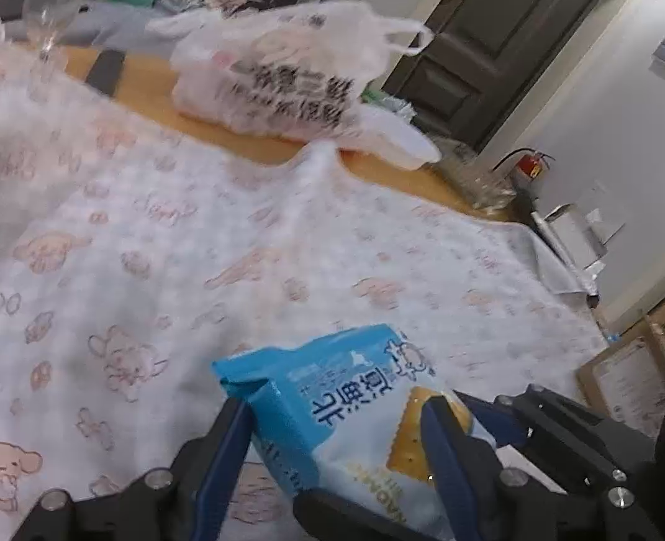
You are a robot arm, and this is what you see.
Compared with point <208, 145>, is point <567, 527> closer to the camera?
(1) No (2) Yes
(2)
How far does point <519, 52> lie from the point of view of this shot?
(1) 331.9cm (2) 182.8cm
(2)
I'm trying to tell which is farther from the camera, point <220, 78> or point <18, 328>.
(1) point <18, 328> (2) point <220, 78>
(2)
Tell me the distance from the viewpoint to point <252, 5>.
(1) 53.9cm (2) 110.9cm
(2)
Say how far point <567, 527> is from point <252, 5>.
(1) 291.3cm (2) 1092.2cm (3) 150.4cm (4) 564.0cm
(3)
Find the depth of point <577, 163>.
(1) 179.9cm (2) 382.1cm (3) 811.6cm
(1)
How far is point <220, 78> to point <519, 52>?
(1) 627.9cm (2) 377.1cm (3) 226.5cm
(3)
